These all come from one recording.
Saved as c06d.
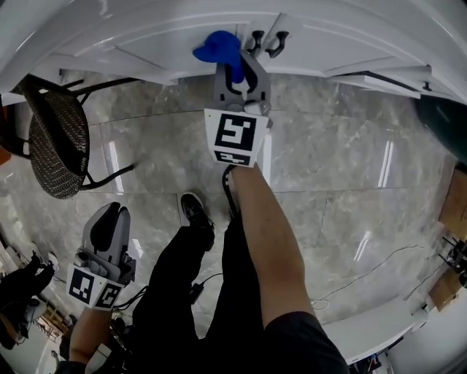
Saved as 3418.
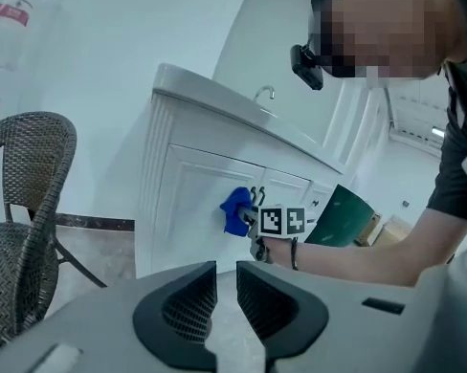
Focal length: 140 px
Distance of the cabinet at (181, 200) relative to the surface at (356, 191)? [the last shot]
355.4 centimetres

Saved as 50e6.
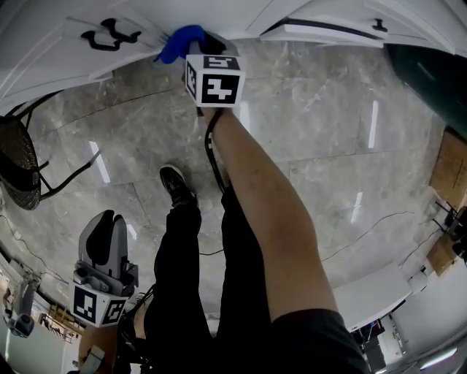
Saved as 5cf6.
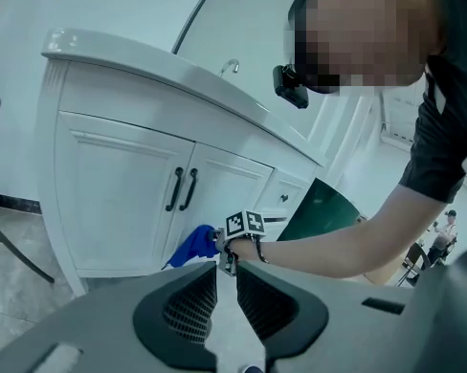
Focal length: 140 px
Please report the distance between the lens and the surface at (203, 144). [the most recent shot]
33.0 centimetres

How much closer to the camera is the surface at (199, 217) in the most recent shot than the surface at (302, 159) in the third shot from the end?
8.0 centimetres

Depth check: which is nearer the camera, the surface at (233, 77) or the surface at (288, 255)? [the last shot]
The surface at (288, 255)

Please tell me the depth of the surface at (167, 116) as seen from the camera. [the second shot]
25.3 centimetres

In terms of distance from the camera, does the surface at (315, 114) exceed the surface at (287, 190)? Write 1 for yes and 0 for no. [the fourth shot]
1

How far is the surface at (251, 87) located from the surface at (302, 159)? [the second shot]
77.9 centimetres

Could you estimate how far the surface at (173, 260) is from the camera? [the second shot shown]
41.7 centimetres

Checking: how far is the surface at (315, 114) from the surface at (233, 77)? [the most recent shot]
112.5 centimetres

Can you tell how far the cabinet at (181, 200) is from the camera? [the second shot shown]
34.8 centimetres

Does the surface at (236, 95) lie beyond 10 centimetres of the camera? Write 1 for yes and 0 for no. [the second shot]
1

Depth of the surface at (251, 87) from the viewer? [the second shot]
95.2 centimetres

